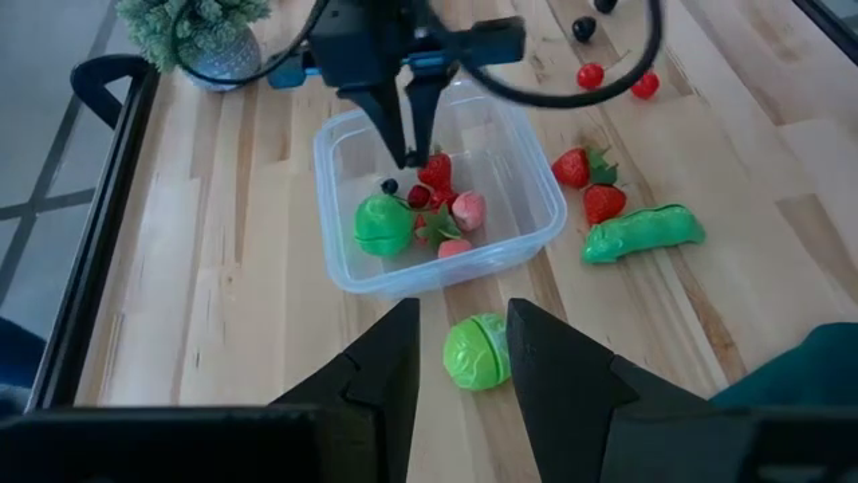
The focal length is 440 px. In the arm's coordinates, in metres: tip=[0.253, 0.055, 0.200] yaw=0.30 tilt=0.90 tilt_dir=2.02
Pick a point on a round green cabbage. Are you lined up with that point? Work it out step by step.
Round green cabbage: at (472, 352)
Spot straight below the gripper: (507, 437)
Offset right in the image ≈ -0.018 m
Offset up in the image ≈ 0.050 m
Image right, in the arm's axes = (cos(yaw), sin(yaw)) = (cos(0.30), sin(0.30)) = (0.955, 0.296)
Image up, in the arm's axes = (-sin(yaw), cos(yaw)) = (-0.296, 0.955)
Move = offset right × image right + offset up × image up = -0.018 × (0.955, 0.296) + 0.050 × (-0.296, 0.955) = (-0.032, 0.042) m
New position = tip + move = (0.253, 0.055) + (-0.032, 0.042) = (0.221, 0.097) m
Length of the move = √((-0.032)² + 0.042²) = 0.053 m
Lined up (within 0.02 m)? 0.053 ≥ 0.02, so no
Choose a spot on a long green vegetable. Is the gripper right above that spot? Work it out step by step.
Long green vegetable: at (641, 234)
Spot straight below the gripper: (507, 437)
Offset right in the image ≈ 0.112 m
Offset up in the image ≈ 0.134 m
Image right, in the arm's axes = (cos(yaw), sin(yaw)) = (cos(0.30), sin(0.30)) = (0.955, 0.296)
Image up, in the arm's axes = (-sin(yaw), cos(yaw)) = (-0.296, 0.955)
Move = offset right × image right + offset up × image up = 0.112 × (0.955, 0.296) + 0.134 × (-0.296, 0.955) = (0.067, 0.161) m
New position = tip + move = (0.253, 0.055) + (0.067, 0.161) = (0.320, 0.216) m
Length of the move = √(0.067² + 0.161²) = 0.174 m
Lined up (within 0.02 m)? 0.174 ≥ 0.02, so no
